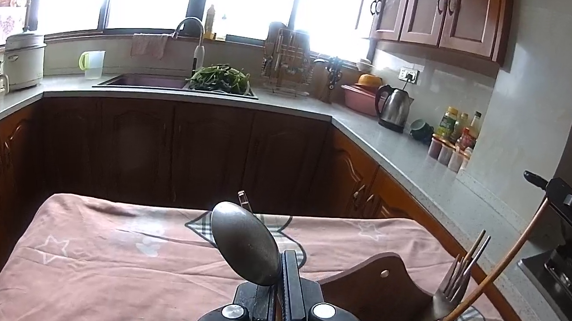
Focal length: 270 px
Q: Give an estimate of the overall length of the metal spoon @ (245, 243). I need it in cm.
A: 3.7 centimetres
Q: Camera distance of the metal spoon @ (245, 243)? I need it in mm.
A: 92 millimetres
